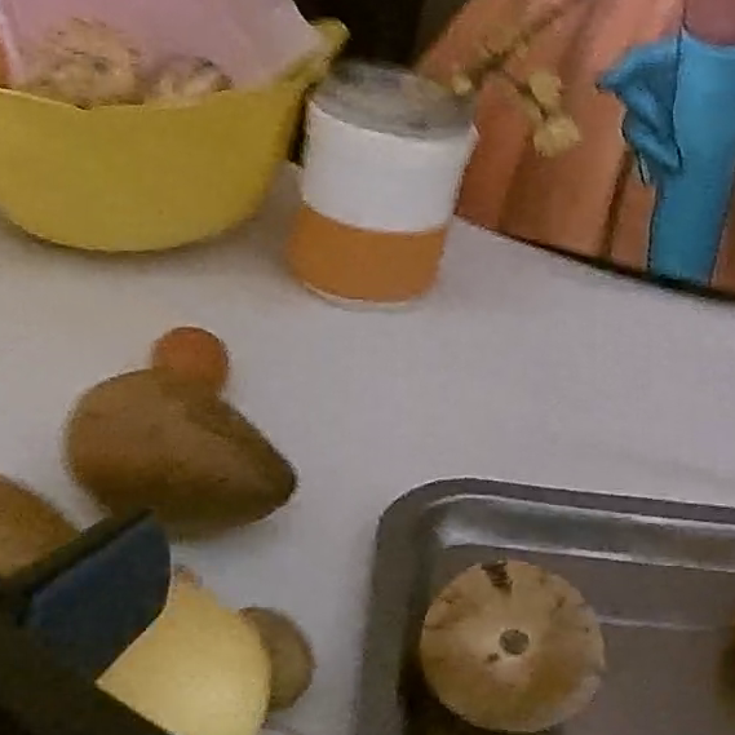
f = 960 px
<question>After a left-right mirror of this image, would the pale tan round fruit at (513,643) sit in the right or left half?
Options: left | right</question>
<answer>left</answer>
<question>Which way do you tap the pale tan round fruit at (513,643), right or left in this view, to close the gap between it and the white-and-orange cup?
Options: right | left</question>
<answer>left</answer>
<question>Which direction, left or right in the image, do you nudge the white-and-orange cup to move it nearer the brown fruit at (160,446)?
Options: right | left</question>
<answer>left</answer>
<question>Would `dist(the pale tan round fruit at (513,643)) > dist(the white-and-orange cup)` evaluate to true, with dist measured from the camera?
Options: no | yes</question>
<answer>no</answer>
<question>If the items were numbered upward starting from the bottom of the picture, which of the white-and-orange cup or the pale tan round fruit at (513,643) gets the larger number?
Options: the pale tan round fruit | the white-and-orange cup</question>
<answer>the white-and-orange cup</answer>
